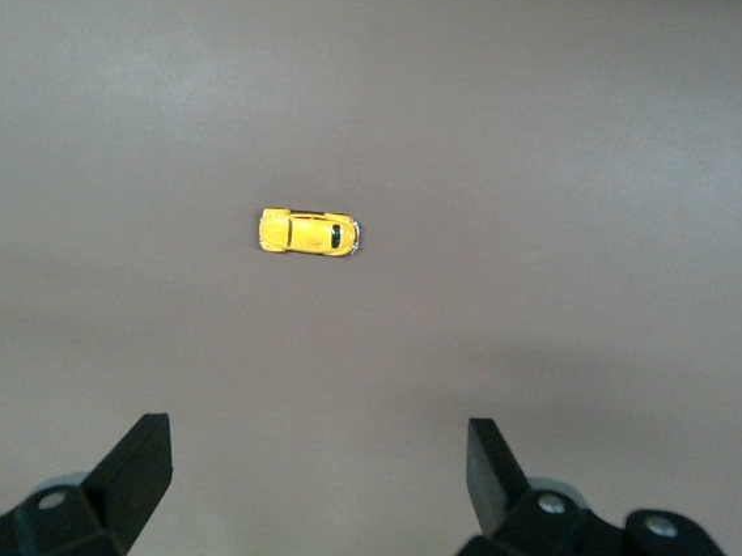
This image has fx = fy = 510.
**Along the approach axis only, how far from the fingertips to the yellow beetle car?**
around 37.8 cm

**Does the direction the gripper faces take it within 3 cm of the yellow beetle car? Return a boolean.**
false

